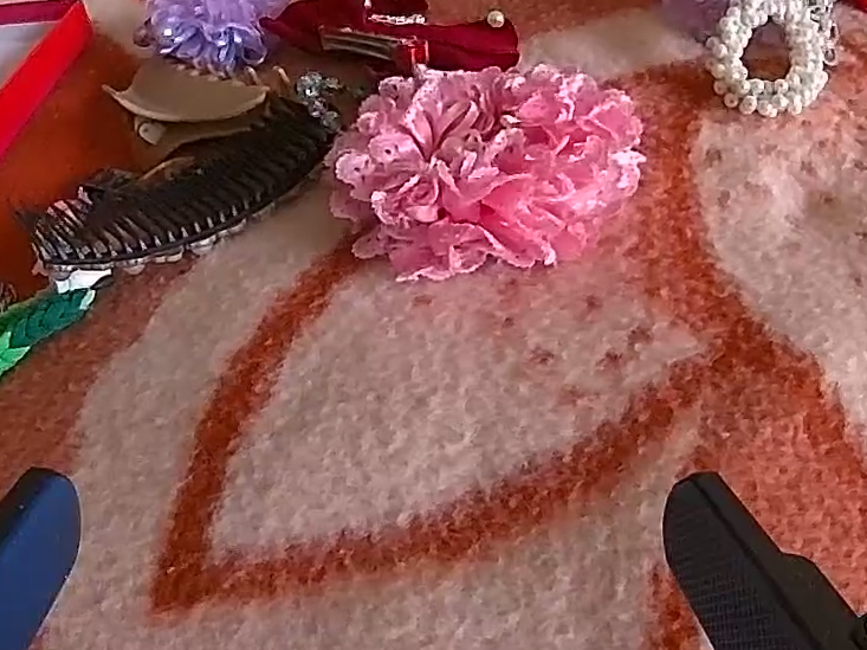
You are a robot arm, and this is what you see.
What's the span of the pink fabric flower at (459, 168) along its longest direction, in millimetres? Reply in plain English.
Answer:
End to end, the pink fabric flower at (459, 168) spans about 94 millimetres.
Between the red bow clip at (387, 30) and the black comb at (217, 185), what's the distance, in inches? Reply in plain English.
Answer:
As the crow flies, the red bow clip at (387, 30) to the black comb at (217, 185) is 4.0 inches.
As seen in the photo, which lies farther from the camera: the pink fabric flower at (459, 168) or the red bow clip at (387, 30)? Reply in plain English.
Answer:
Given the pink fabric flower at (459, 168) and the red bow clip at (387, 30), the farther one from the lens is the red bow clip.
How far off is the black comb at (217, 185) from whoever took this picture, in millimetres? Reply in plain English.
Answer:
From the viewpoint of this photo, the black comb at (217, 185) is 268 millimetres away.
